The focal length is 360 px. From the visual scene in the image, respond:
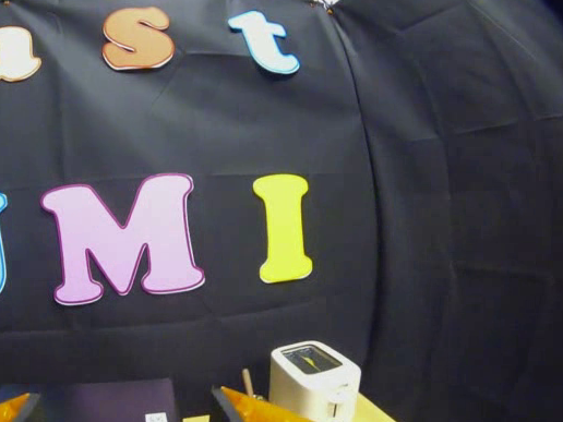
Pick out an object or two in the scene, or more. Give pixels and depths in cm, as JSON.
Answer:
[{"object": "white pop-up toaster", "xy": [315, 383], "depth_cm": 56.0}]

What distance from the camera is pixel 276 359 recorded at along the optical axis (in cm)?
65.6

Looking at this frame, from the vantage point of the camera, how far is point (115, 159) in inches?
31.67

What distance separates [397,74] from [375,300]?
0.86m

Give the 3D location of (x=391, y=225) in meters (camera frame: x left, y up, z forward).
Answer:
(-0.361, -0.041, 1.122)

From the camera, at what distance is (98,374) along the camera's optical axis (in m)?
0.70

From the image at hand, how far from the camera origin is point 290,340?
94.9cm

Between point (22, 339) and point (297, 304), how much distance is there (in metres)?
0.74

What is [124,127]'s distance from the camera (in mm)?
832

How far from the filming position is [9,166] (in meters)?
0.68

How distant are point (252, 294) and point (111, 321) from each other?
371mm

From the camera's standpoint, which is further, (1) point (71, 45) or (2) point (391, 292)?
(2) point (391, 292)

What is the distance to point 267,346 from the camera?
911mm

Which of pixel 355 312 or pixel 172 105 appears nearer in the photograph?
pixel 172 105

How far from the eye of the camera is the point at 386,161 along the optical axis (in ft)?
3.75

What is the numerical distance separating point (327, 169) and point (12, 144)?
890 mm

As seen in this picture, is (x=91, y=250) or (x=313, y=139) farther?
(x=313, y=139)

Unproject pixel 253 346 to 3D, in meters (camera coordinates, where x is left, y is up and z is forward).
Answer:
(0.053, -0.405, 0.892)
